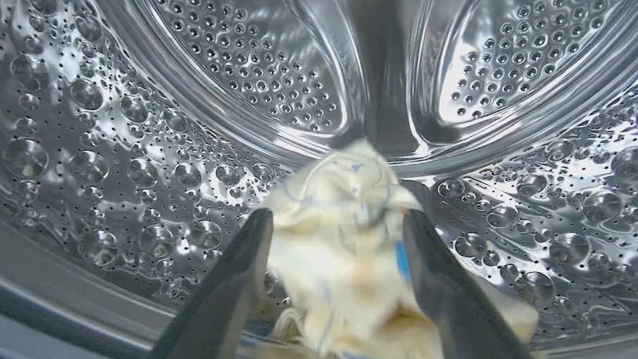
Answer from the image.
Does the point at [6, 243] lie beyond 2.5 inches of the camera? -> yep
Report the depth value at the point at [19, 308]. Give it in inches. -> Looking through the camera, the point at [19, 308] is about 4.5 inches away.
Looking from the camera, how much further away is the point at [138, 329] than the point at [30, 294]? Give it in inches. -> The depth of the point at [138, 329] exceeds that of the point at [30, 294] by 0.9 inches.
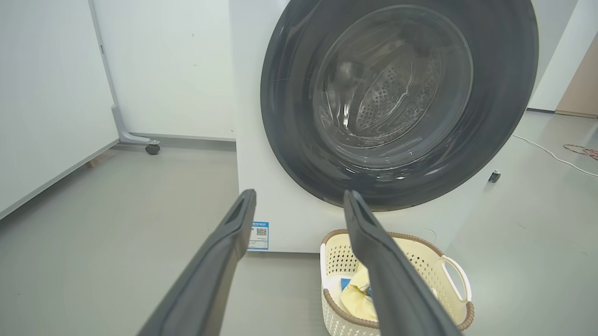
Does the point at [445, 221] lie beyond 10 inches of the camera? -> yep
Report the depth value at the point at [315, 219]. Give it in inches. -> Looking through the camera, the point at [315, 219] is about 22.5 inches away.
Looking from the camera, how much further away is the point at [60, 275] than the point at [396, 101]? Give it in inches. -> The depth of the point at [60, 275] exceeds that of the point at [396, 101] by 3.0 inches.
